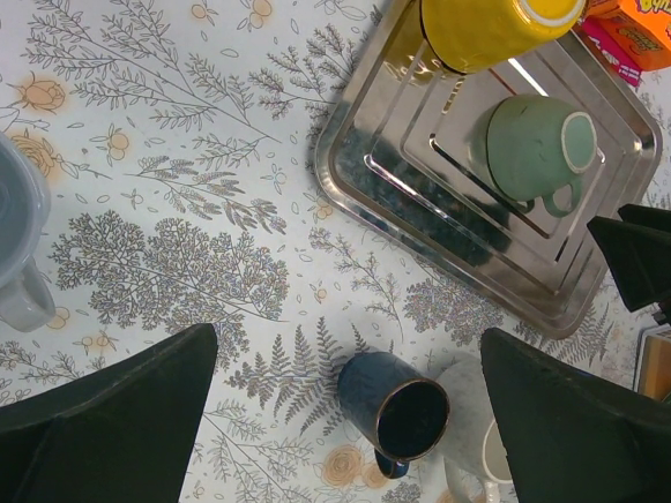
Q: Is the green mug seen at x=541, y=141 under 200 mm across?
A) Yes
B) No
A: A) Yes
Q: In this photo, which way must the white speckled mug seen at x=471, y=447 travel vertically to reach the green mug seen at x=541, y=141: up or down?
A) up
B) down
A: A) up
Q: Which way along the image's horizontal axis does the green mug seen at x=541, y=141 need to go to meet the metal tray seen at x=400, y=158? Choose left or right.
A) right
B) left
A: B) left
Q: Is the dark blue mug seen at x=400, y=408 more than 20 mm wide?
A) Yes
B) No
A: A) Yes
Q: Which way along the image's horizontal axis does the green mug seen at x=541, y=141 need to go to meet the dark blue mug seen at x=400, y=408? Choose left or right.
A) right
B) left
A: B) left
